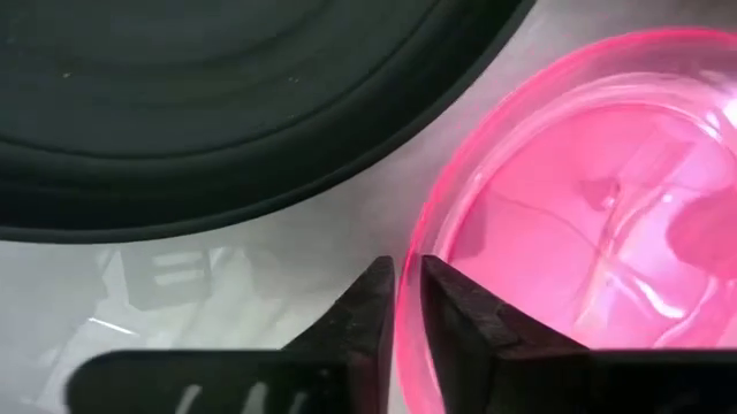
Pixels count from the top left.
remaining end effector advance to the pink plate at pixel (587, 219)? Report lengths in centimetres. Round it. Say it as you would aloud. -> Two centimetres.
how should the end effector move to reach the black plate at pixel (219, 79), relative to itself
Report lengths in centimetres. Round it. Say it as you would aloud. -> Five centimetres to the left, then five centimetres up, then zero centimetres back.
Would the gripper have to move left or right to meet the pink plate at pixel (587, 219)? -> Right.
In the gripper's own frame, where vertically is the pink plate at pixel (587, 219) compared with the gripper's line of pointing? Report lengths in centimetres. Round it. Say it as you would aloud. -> One centimetre up.
